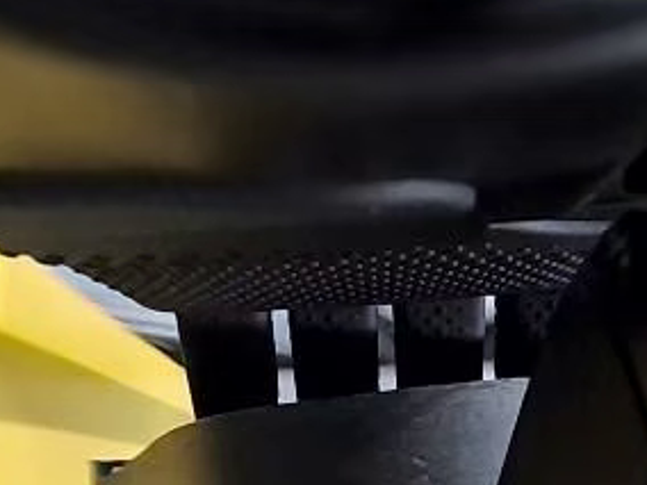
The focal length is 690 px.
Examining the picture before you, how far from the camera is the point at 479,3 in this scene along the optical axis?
0.182 feet

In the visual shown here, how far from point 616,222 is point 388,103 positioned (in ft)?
0.10

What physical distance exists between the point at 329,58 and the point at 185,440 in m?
0.09

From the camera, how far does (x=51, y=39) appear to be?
5.9cm

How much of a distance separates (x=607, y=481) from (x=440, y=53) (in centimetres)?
4.7

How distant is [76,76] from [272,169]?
0.02 metres

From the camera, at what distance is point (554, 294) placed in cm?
10.5

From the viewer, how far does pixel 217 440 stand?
0.12 metres

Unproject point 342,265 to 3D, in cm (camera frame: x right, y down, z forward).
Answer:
(0.3, 0.3, 8.7)

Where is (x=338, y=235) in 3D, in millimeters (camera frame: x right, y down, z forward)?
(2, 0, 69)

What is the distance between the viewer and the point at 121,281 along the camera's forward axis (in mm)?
95

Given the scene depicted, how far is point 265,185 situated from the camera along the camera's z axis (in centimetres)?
6.5

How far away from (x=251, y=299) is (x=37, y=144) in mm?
41

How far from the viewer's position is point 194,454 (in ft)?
0.42

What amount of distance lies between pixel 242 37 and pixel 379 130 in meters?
0.01

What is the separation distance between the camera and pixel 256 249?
72 millimetres

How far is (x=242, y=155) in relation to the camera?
63 mm

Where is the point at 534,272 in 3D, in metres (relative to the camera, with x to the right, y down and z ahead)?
(0.030, 0.004, 0.096)
